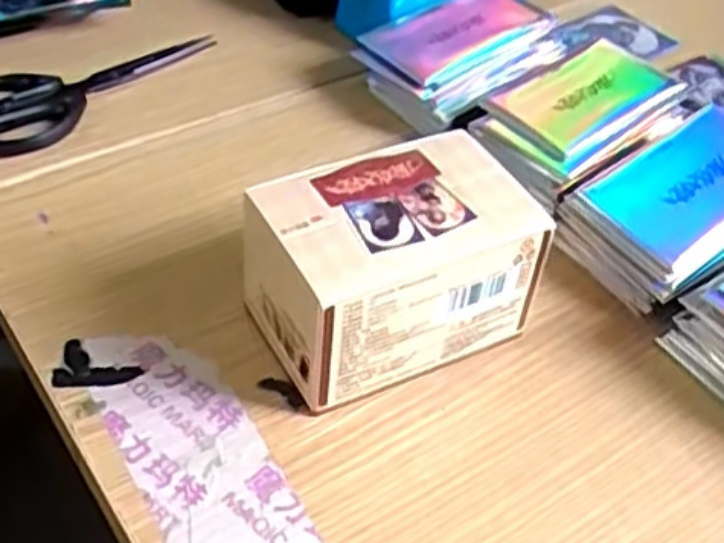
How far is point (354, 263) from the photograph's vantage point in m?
0.32

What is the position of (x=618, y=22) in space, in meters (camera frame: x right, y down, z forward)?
(0.165, -0.161, 0.583)

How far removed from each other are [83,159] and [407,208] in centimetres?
19.6

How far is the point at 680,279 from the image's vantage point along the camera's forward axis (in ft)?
1.28

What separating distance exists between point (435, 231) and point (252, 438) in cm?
10.5

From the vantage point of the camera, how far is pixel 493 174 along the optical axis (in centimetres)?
35.9

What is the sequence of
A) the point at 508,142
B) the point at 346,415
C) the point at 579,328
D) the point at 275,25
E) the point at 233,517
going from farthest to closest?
the point at 275,25, the point at 508,142, the point at 579,328, the point at 346,415, the point at 233,517

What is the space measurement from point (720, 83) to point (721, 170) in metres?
0.15

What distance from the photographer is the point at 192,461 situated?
12.98 inches

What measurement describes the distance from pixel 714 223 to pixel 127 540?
28.6cm

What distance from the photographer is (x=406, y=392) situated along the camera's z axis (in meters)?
0.36

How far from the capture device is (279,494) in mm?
323

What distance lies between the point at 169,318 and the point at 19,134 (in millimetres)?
150

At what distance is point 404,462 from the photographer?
0.34 m

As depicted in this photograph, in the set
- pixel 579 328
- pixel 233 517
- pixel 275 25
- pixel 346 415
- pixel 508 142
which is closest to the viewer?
pixel 233 517

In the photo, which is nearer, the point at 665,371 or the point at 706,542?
the point at 706,542

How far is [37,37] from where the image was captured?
0.52 m

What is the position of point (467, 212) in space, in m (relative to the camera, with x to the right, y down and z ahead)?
(0.040, -0.022, 0.340)

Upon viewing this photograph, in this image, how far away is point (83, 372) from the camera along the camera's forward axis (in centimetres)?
35.4

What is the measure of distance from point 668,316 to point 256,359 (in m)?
0.18

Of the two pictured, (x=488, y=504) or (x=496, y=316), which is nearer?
(x=488, y=504)

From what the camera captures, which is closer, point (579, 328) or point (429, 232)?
point (429, 232)

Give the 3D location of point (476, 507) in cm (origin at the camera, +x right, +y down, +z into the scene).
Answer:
(4.2, 8.6, 32.8)
